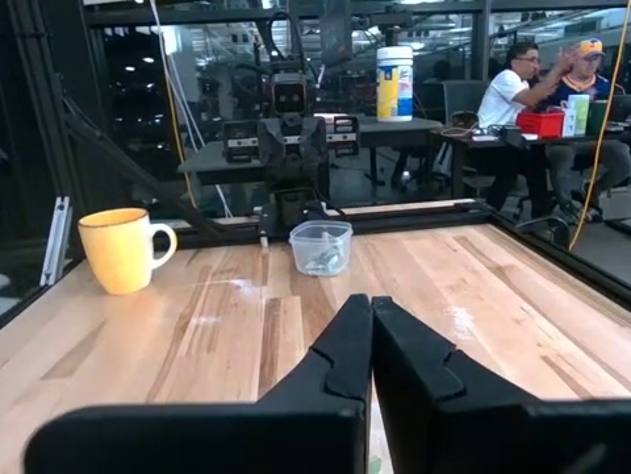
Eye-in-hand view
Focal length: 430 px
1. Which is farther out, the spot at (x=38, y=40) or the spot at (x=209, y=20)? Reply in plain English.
The spot at (x=209, y=20) is further away.
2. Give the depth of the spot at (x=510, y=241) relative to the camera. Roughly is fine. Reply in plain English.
I'd estimate 0.69 m.
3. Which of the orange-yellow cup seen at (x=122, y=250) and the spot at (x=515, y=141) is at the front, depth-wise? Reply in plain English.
The orange-yellow cup seen at (x=122, y=250) is nearer the lens.
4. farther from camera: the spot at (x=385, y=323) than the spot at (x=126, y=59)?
No.
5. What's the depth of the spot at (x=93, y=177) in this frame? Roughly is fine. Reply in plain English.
Looks like 0.73 m.
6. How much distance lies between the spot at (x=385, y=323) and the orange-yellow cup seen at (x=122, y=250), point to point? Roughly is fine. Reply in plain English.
Around 0.55 m.
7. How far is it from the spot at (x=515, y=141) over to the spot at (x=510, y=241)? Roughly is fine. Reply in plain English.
The distance is about 1.73 m.
